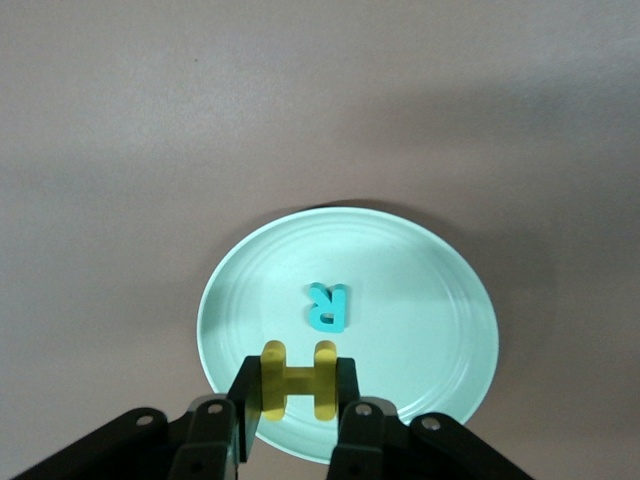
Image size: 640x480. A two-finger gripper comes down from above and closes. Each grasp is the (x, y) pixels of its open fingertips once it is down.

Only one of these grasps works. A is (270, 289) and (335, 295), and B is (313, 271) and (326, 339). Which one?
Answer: B

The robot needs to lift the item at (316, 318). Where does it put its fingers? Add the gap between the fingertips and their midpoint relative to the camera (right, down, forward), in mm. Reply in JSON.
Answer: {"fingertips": [[295, 304], [360, 308]], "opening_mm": 45, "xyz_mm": [3, 43, 270]}

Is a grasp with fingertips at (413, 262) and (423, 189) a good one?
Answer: No

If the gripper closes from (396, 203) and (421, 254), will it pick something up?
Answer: No

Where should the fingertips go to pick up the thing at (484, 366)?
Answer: [[373, 246], [382, 185]]

